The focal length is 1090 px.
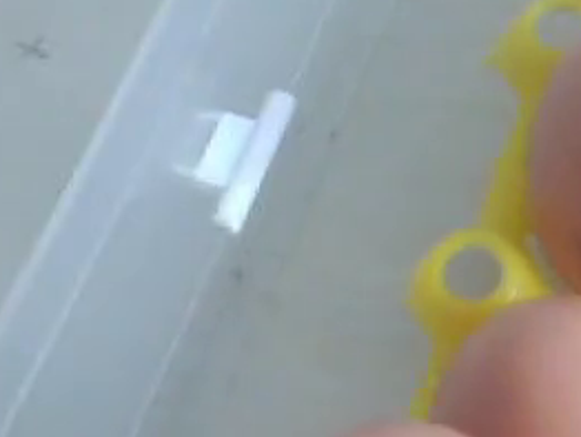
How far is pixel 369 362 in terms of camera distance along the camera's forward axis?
0.726 feet

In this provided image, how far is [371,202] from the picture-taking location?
0.776ft

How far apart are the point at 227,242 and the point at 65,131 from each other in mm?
51

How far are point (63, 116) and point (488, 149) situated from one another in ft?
0.327

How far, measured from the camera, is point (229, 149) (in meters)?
0.203

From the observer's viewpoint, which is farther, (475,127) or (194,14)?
(475,127)

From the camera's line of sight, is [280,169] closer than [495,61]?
No

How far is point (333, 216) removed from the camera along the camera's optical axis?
0.237 metres

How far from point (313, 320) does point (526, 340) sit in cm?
9.1

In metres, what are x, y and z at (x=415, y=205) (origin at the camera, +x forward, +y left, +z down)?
(0.234, -0.027, -0.003)

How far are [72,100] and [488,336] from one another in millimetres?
147

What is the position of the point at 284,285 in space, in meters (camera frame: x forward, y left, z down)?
(0.232, 0.001, 0.014)

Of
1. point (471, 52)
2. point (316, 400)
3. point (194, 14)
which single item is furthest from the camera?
point (471, 52)

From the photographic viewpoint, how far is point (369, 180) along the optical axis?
23.9 cm

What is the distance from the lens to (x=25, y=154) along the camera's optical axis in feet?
0.847

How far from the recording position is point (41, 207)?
0.251 meters

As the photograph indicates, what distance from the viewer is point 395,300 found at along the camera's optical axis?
0.226 meters

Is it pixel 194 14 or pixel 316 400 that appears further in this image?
pixel 316 400

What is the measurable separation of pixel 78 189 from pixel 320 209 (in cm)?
8.2

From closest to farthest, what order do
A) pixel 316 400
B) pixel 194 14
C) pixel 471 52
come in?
pixel 194 14, pixel 316 400, pixel 471 52

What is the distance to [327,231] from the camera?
9.27 inches

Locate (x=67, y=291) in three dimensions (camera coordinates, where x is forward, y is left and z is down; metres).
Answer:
(0.161, 0.032, 0.011)

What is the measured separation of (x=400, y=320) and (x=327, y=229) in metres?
0.026
